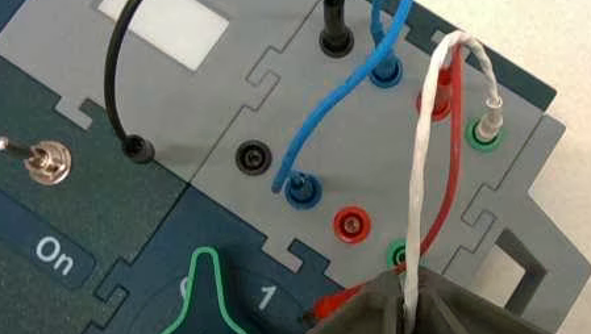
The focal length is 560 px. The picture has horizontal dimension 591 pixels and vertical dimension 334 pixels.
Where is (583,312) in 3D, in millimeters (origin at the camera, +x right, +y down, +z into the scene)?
(152, 77, 274)

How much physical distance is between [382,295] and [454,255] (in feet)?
0.329

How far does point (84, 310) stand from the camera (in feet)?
0.721

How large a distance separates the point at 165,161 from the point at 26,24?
81 mm

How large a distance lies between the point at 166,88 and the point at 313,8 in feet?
0.219

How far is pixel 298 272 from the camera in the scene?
21.1cm

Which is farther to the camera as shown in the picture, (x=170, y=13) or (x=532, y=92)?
(x=170, y=13)

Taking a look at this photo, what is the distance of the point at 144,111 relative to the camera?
0.756 ft

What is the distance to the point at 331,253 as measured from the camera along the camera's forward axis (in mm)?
211

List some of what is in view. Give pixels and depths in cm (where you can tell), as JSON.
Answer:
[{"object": "thin white looped wire", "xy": [420, 151]}, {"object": "green-ringed socket", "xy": [486, 133], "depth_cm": 20.2}]

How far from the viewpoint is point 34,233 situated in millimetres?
228

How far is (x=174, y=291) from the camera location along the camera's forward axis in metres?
0.216

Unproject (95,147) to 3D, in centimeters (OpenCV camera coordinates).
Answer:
(-7.6, -0.7, 23.0)

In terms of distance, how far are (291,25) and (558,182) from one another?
0.168 metres

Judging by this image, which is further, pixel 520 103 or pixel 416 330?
pixel 520 103

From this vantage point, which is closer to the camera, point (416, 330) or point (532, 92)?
point (416, 330)

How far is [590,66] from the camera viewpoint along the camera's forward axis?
29.5cm

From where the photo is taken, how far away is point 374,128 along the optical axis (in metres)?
0.217
